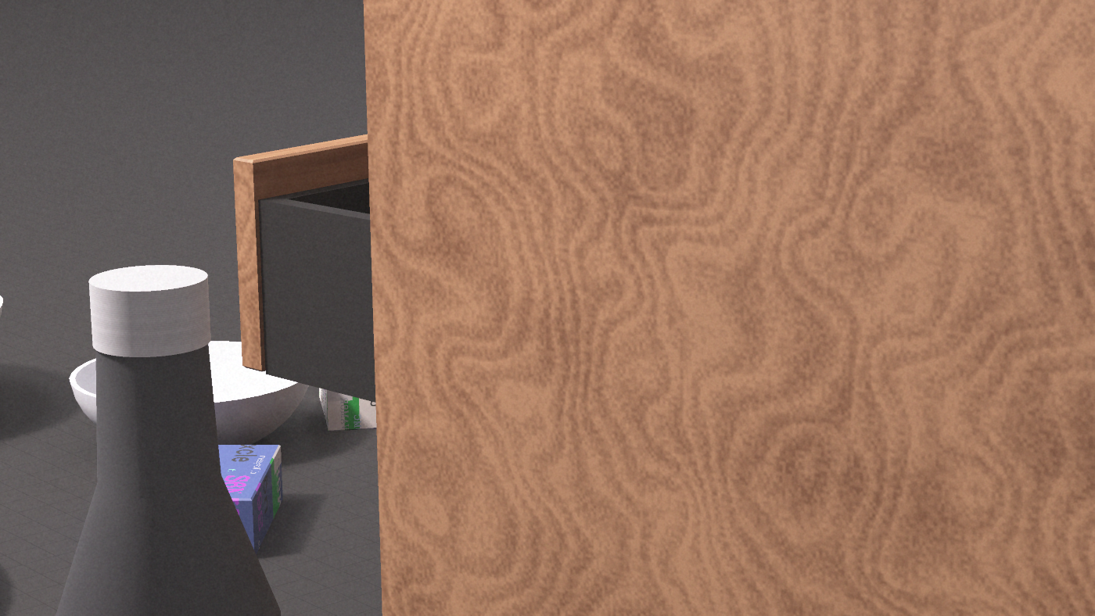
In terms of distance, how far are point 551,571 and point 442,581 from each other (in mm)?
58

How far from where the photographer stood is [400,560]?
86.0 cm

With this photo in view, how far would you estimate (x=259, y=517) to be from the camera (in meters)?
1.065

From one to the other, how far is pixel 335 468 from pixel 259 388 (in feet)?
0.345

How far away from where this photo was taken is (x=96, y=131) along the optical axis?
88.77 inches

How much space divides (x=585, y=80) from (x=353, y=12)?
8.343 feet

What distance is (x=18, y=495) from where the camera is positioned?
3.768 ft

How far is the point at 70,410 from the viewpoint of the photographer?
1.295 meters

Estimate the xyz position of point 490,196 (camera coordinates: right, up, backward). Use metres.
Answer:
(-0.020, 0.039, -0.792)

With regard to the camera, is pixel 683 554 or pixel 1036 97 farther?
pixel 683 554

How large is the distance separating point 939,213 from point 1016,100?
43mm

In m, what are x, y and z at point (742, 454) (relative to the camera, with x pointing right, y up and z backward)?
(0.063, -0.047, -0.737)

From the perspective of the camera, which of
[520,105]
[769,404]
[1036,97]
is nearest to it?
[1036,97]

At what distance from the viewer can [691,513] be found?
0.757 meters

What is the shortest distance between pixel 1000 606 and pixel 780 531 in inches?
3.20

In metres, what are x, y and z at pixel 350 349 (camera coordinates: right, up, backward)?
(-0.077, -0.016, -0.889)

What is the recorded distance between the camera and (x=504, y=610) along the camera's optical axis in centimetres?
82.6

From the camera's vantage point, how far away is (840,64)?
683 mm

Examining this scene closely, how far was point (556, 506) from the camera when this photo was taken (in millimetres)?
799

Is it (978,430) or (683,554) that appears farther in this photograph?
(683,554)

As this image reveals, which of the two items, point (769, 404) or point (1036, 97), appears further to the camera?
point (769, 404)

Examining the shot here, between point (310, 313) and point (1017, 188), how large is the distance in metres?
0.341

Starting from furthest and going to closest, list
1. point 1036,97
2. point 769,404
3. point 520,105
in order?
point 520,105 > point 769,404 > point 1036,97
